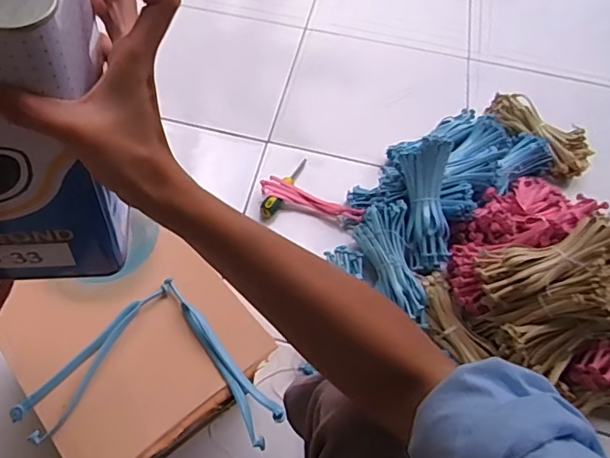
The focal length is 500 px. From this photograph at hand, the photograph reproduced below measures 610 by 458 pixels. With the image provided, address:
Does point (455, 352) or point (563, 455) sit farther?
point (455, 352)

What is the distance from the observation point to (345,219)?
36.50 inches

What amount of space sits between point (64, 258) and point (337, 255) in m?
0.571

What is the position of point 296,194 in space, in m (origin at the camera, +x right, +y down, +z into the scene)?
(-0.021, -0.065, 0.923)

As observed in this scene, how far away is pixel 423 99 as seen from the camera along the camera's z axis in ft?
4.380

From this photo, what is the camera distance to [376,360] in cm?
32.5

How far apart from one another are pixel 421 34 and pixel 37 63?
4.081 feet

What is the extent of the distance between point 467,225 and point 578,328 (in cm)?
22.2

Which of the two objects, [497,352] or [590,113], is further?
[590,113]

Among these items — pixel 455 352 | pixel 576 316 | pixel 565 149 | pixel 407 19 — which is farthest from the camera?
pixel 407 19

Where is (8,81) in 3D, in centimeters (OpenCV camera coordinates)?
(-13.5, -6.7, 20.7)

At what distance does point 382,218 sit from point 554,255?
24.1 centimetres

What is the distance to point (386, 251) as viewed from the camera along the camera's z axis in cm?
84.7

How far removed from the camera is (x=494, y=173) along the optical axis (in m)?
0.897

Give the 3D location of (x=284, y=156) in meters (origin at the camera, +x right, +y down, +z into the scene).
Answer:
(-0.046, -0.145, 0.985)

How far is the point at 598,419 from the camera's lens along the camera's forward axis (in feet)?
2.669

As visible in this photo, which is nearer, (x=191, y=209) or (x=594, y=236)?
(x=191, y=209)

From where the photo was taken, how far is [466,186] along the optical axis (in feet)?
2.905

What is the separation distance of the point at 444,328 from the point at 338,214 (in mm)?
251

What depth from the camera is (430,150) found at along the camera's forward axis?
858 millimetres

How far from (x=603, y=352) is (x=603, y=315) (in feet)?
0.193

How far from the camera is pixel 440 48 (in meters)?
1.247

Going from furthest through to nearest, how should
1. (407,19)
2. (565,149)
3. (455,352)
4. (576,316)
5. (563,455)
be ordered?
(407,19) → (565,149) → (455,352) → (576,316) → (563,455)
